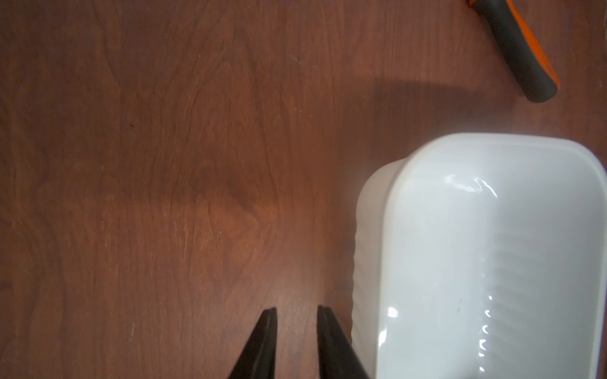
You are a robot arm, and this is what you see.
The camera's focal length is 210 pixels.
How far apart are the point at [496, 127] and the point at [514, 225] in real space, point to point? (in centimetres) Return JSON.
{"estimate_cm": 8.7}

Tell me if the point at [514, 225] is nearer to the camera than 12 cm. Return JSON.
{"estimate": false}

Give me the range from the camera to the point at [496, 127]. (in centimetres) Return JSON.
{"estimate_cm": 19.6}

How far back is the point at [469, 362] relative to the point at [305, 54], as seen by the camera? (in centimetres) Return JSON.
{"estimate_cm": 4.2}

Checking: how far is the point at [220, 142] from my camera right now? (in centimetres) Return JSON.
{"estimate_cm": 16.1}

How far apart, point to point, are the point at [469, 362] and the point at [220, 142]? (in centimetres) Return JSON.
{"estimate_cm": 30.2}

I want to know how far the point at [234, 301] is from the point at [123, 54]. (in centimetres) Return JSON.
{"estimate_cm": 18.7}

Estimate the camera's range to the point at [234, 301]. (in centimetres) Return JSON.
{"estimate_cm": 17.0}

